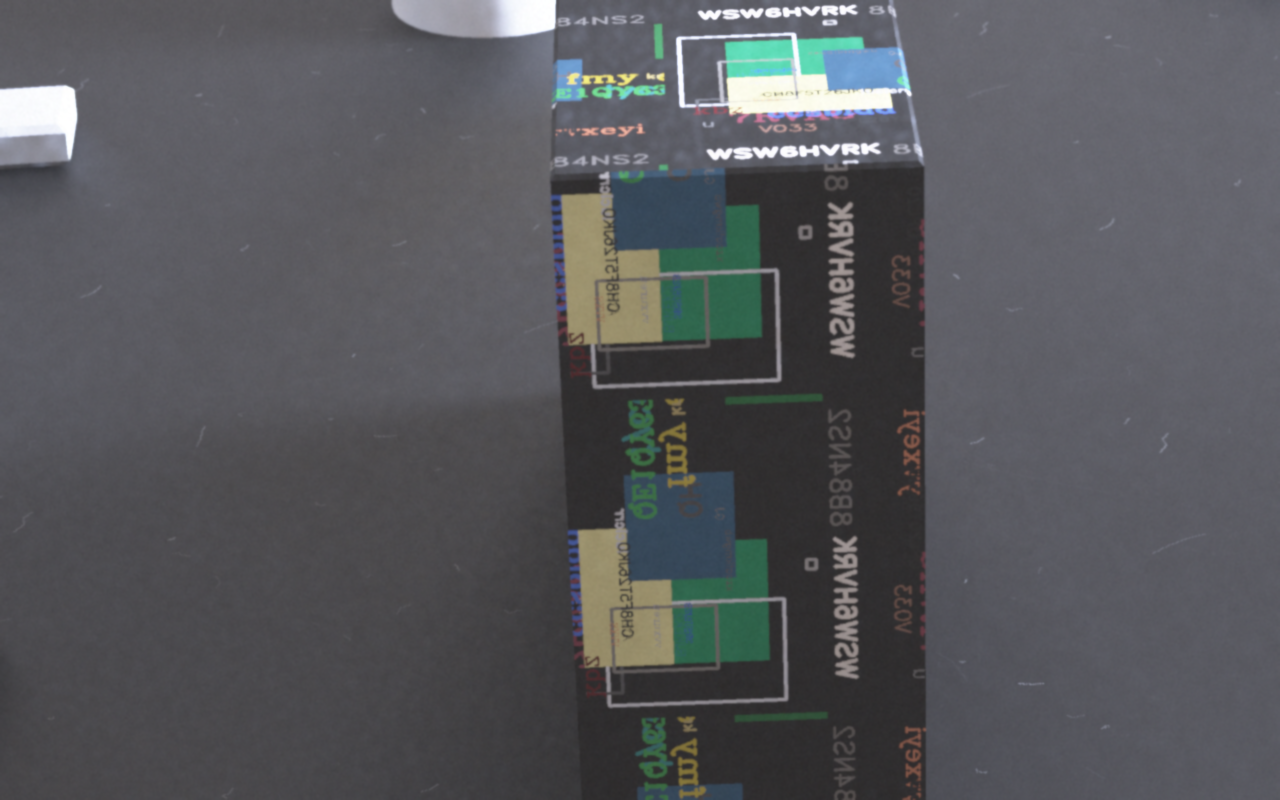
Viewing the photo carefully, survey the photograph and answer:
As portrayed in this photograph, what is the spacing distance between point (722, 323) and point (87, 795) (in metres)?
0.188

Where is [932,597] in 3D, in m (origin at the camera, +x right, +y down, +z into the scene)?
(0.061, 0.041, 0.800)

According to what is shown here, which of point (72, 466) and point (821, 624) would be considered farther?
point (72, 466)

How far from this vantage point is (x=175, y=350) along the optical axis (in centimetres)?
91.8

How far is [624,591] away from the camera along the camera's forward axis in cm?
65.4

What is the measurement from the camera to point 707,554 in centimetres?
65.1

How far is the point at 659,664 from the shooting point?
66.1 centimetres

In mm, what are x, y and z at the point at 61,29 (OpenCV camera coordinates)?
(-167, -107, 1109)

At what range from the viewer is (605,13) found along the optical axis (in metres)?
0.682

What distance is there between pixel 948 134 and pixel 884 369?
0.389 m

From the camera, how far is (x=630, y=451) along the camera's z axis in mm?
642

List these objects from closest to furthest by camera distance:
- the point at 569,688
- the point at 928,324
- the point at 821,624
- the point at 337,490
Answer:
the point at 821,624 → the point at 569,688 → the point at 337,490 → the point at 928,324

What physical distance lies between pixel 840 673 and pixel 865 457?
0.042 metres

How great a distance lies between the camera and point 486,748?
0.754 meters

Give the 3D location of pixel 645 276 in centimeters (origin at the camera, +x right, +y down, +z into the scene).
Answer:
(0.1, -2.0, 62.7)

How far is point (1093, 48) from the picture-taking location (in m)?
1.067

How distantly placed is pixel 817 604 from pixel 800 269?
63 millimetres

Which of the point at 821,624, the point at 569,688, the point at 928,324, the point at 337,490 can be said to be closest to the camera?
the point at 821,624

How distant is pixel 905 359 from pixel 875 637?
5.3 centimetres

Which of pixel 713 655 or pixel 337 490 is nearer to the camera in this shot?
pixel 713 655

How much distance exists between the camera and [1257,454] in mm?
851

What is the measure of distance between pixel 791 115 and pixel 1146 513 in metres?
0.221
